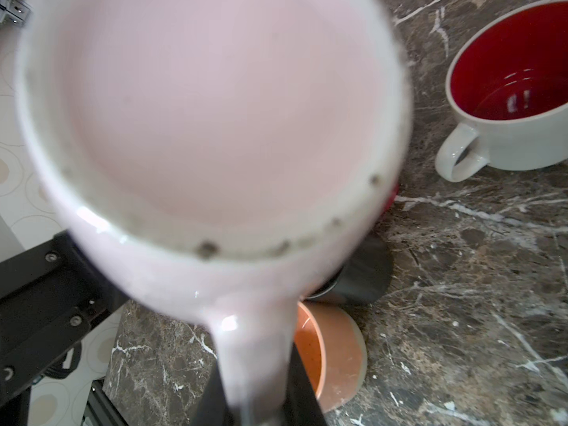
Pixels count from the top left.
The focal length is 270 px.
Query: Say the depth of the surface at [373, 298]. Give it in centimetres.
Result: 27.1 centimetres
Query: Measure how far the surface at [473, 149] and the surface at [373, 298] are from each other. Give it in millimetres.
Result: 151 millimetres
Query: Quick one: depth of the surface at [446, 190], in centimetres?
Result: 27.0 centimetres
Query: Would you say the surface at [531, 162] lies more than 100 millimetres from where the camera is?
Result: yes
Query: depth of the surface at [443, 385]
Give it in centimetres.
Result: 23.3 centimetres
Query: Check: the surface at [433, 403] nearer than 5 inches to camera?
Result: no
